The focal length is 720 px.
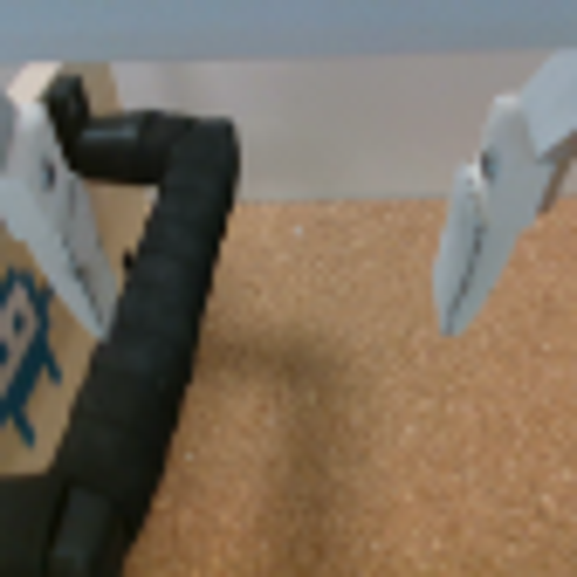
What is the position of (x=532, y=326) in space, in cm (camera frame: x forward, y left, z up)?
(43.6, -14.2, -2.2)

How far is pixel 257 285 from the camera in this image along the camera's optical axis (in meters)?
0.479

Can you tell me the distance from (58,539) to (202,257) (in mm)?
107

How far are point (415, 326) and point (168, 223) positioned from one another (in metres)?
0.222

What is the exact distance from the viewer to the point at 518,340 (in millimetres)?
429

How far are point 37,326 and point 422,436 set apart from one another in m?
0.202

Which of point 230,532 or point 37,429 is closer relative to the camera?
point 37,429

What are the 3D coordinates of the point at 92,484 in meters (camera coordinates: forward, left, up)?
(0.190, 0.053, -0.051)

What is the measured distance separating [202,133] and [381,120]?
0.225m

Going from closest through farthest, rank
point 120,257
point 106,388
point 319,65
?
point 106,388, point 120,257, point 319,65

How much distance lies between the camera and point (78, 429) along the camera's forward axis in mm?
201

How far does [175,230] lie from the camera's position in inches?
10.16

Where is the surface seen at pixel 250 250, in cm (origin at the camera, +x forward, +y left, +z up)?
(50.6, 3.1, 2.7)

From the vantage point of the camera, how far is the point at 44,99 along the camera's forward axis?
0.313m

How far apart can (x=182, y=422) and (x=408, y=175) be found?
249mm

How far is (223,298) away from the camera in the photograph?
1.547ft

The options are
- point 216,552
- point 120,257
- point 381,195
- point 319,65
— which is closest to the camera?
point 216,552

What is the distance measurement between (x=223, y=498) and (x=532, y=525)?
0.487ft

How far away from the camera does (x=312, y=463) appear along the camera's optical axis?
37.4 centimetres

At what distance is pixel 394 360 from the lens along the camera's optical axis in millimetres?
423

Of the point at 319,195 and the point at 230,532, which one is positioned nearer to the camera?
the point at 230,532

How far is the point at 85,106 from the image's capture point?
323 millimetres
